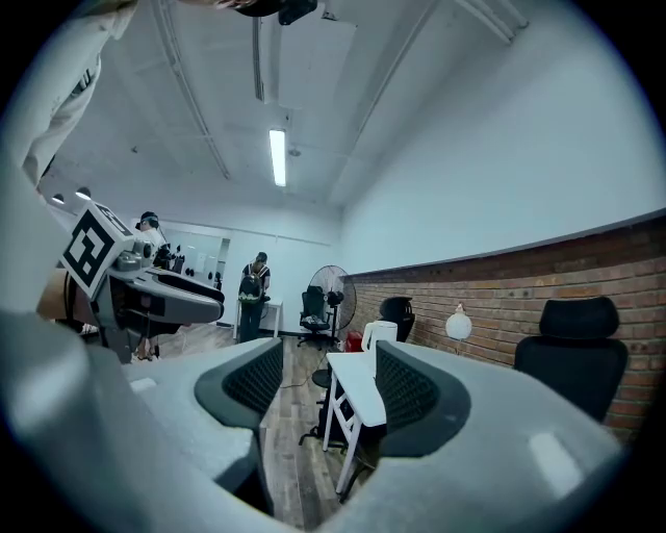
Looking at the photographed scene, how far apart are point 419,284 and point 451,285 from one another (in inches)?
12.85

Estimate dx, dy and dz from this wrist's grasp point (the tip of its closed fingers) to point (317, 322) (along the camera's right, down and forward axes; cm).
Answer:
(-21.0, 101.1, 263.7)

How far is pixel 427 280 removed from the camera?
1236mm

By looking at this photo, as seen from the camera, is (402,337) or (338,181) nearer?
(402,337)

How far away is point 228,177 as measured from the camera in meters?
2.986

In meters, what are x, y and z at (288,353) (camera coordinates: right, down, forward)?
(-0.648, 1.426, 2.266)

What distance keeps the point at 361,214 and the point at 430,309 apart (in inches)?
71.18

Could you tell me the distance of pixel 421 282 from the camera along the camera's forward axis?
4.236 feet

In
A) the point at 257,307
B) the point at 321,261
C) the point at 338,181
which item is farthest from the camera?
the point at 321,261

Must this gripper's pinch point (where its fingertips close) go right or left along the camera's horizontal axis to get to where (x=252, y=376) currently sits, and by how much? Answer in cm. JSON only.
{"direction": "left", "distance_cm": 3.1}

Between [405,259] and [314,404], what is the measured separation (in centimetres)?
160.6

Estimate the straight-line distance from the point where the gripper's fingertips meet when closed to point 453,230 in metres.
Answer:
1.186

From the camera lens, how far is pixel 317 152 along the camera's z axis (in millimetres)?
2182

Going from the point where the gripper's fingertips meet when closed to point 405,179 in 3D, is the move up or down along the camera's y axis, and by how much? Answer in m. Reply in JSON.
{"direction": "up", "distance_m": 0.920}

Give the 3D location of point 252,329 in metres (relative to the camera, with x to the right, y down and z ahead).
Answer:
(-1.262, 1.086, 2.332)

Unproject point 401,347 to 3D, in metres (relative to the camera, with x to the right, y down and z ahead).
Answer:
(0.044, 0.052, 0.086)

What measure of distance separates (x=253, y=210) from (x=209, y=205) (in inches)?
41.03

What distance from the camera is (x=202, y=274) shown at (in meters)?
4.051

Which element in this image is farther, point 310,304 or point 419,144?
point 310,304

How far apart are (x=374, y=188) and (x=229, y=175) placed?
3.107 meters

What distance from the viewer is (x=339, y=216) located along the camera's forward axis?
358.6 centimetres

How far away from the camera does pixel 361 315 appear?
89.82 inches

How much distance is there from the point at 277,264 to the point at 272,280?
1.099 ft

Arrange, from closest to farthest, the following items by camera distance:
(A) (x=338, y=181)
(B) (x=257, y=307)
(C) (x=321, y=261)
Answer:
1. (B) (x=257, y=307)
2. (A) (x=338, y=181)
3. (C) (x=321, y=261)

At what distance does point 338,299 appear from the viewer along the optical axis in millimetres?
1845

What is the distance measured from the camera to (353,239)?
2.738 metres

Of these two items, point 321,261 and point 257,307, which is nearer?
point 257,307
